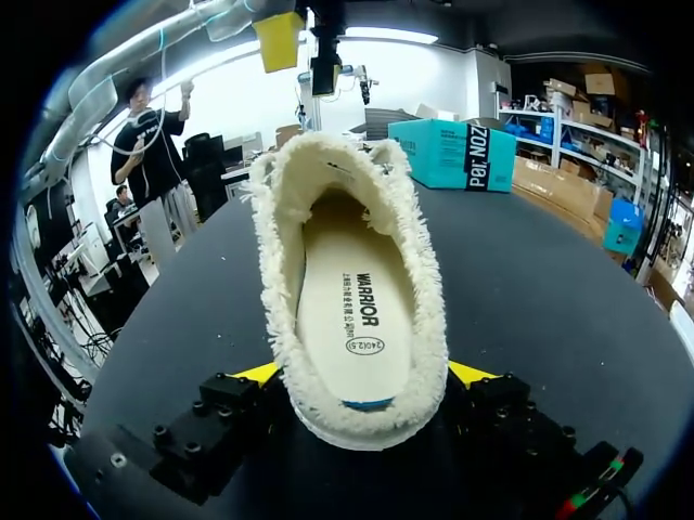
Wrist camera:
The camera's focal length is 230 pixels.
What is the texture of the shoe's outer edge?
Fluffy, frayed fringe

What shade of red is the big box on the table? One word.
Teal

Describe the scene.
A gripper with black and yellow parts is at a pale shoe over a dark round table in a cluttered workshop or lab. A box and some cardboard sit at the far side of the table, with stocked shelves behind on the right. On the left, a person in dark clothing stands near a large jointed arm, and another person sits further back.

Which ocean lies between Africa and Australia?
The Indian Ocean

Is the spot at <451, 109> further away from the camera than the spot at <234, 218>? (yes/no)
Yes.

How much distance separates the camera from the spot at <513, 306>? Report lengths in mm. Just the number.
148

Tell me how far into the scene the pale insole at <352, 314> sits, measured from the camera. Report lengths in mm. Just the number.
104

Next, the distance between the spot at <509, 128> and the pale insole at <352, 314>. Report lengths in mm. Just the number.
3416

